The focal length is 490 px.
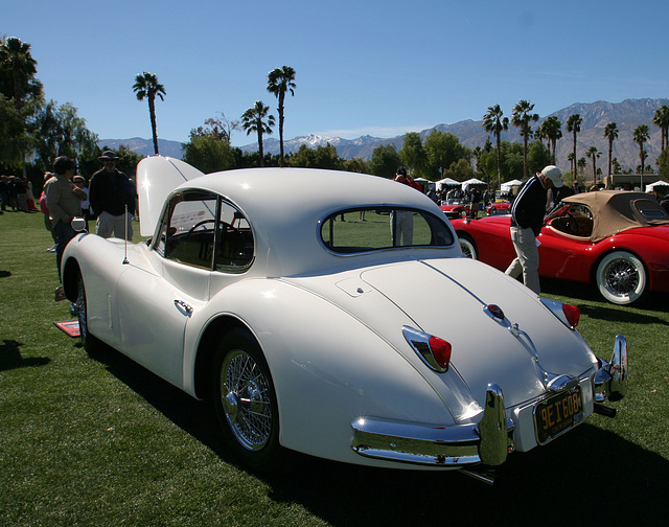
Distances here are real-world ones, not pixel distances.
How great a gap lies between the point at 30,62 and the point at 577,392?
59.0m

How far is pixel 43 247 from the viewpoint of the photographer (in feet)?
40.8

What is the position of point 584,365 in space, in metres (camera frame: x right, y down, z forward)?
(1.29, 0.53, 2.51)

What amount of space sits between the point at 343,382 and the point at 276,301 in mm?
560

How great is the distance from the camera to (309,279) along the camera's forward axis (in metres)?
2.54

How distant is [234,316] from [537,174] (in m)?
4.51

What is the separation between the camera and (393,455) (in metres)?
1.91

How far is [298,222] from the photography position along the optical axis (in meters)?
2.76

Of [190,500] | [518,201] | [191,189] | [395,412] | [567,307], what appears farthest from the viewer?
[518,201]

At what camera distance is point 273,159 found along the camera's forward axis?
238 ft

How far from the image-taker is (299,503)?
2.31m

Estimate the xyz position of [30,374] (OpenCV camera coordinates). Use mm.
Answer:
(-2456, 900, 3934)

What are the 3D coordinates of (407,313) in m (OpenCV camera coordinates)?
(0.34, 0.23, 2.29)

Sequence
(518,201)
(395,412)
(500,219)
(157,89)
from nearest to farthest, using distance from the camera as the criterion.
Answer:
(395,412), (518,201), (500,219), (157,89)

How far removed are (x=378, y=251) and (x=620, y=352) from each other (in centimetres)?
142

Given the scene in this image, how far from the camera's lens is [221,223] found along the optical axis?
3.07m

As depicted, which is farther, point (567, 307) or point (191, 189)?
point (191, 189)

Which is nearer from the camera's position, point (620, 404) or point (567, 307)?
point (567, 307)

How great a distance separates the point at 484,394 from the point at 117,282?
271 cm

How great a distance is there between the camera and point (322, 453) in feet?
6.84

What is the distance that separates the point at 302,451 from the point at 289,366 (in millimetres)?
373

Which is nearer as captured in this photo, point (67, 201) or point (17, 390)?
point (17, 390)

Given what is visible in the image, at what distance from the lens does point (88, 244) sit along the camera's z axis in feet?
13.9
